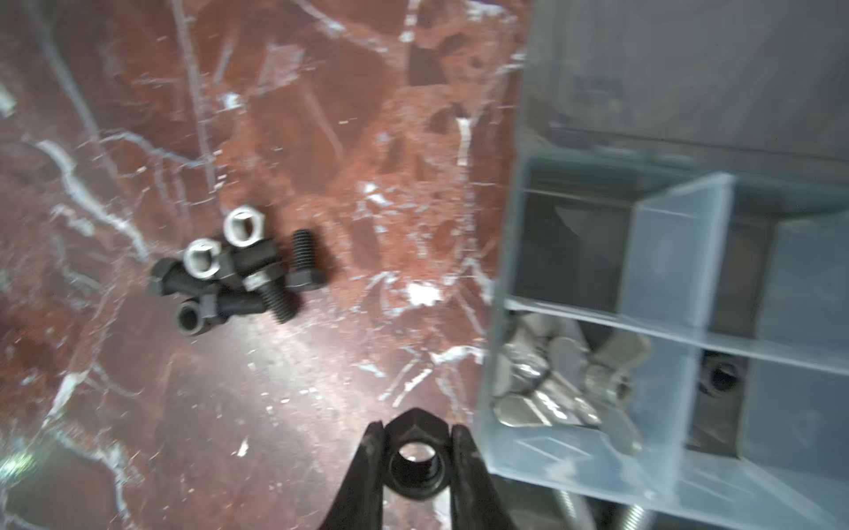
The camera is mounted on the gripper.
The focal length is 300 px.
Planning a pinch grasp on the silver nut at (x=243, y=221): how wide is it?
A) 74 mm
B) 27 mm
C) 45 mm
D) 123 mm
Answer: B) 27 mm
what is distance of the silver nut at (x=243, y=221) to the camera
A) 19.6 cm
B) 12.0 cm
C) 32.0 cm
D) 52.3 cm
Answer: A) 19.6 cm
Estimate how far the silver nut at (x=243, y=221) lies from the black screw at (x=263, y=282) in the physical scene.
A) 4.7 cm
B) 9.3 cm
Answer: A) 4.7 cm
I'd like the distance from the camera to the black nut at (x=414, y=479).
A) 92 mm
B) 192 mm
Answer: A) 92 mm
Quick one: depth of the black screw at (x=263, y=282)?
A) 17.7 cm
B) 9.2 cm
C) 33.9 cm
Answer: A) 17.7 cm
